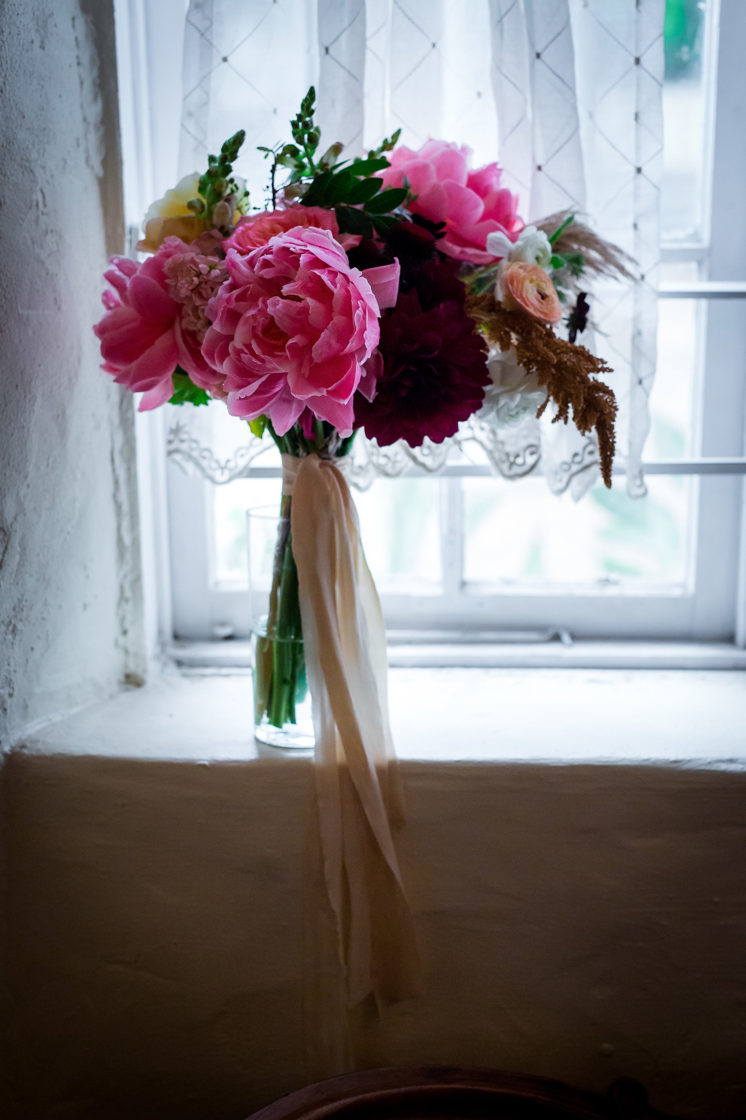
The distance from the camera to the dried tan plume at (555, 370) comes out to 87.3 centimetres.
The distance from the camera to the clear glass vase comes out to 97.4 centimetres.
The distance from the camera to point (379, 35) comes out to 101.7 centimetres.
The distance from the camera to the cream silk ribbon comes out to 93.1 centimetres.
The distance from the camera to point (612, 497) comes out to 123.3 centimetres.
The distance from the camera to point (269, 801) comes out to 99.1 centimetres.
